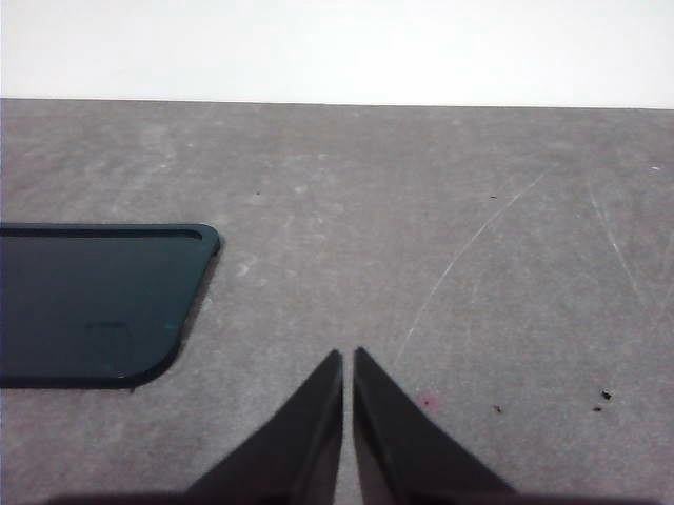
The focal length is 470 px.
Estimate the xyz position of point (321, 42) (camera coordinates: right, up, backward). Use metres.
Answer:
(-0.031, 0.278, -0.633)

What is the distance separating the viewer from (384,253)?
1.216ft

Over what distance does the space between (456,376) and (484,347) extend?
0.031m

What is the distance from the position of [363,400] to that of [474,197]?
15.11 inches

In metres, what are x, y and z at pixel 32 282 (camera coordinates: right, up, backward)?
(-0.216, -0.022, -0.329)

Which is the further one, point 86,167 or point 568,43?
point 568,43

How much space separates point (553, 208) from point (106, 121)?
1.773 ft

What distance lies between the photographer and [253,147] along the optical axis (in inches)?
21.51

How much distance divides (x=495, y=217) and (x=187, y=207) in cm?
27.4

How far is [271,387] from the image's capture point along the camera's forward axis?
0.259 meters

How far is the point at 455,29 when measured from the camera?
0.622 metres

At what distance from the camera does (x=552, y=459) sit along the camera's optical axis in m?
0.227

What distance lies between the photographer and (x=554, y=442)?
23.4 cm

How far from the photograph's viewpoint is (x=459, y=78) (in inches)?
25.78

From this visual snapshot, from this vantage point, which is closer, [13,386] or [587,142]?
[13,386]

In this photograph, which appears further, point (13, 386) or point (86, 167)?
point (86, 167)

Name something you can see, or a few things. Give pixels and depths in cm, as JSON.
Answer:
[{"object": "dark plate", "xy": [95, 305], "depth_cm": 30.9}]

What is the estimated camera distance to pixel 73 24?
2.049 ft
